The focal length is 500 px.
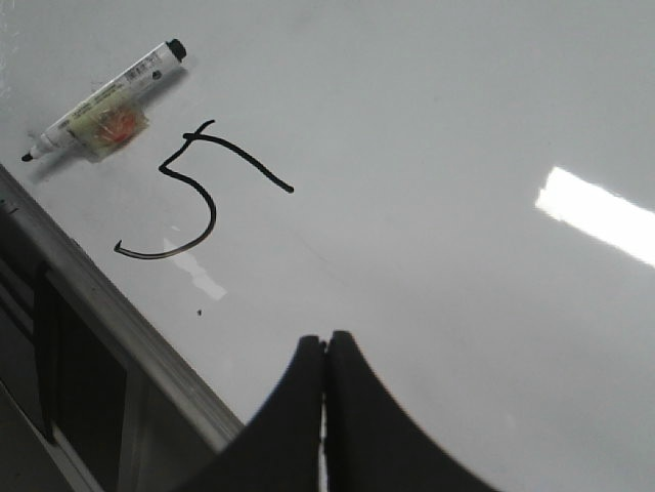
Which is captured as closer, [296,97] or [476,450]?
[476,450]

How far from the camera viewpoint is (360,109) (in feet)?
0.999

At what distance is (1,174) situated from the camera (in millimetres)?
362

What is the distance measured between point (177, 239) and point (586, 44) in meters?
0.260

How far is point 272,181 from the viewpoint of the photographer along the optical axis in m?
0.305

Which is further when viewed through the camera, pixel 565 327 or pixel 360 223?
pixel 360 223

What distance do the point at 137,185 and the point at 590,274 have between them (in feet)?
0.890

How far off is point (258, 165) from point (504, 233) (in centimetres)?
14.9

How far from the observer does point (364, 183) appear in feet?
0.944

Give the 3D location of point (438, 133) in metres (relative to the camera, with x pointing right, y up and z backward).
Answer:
(0.061, 0.058, -0.285)

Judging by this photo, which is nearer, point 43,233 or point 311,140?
point 311,140

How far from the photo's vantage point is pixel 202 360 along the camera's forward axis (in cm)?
27.9

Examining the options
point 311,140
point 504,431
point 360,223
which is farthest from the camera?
point 311,140

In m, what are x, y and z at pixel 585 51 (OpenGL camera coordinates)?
(0.139, 0.100, -0.277)

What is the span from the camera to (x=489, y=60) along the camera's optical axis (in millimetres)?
291

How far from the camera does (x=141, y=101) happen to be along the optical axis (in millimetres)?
355

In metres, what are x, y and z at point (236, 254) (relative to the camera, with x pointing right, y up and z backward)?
(-0.056, -0.011, -0.295)

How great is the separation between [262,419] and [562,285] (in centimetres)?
20.5

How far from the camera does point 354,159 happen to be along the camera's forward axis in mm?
295

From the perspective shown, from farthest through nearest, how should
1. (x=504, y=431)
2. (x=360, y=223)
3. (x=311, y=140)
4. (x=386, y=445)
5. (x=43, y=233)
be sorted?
(x=43, y=233) > (x=311, y=140) > (x=360, y=223) > (x=504, y=431) > (x=386, y=445)

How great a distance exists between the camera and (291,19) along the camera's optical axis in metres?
0.342

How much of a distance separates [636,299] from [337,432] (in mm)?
202

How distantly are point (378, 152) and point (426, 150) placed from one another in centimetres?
2.8
